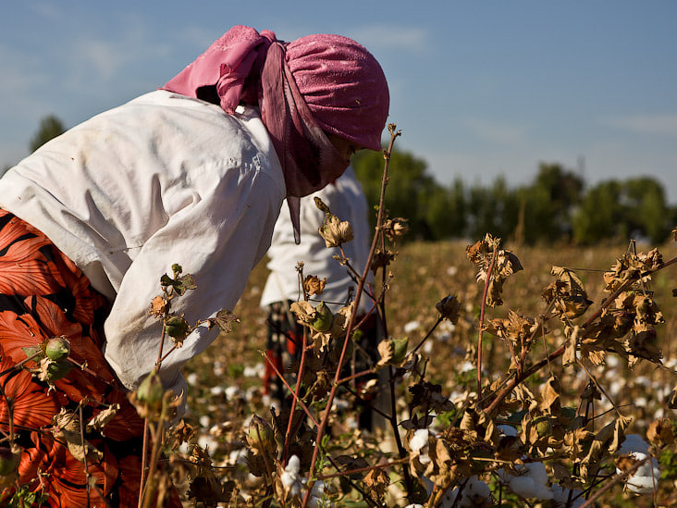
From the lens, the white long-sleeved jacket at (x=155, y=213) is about 2.1 meters away.
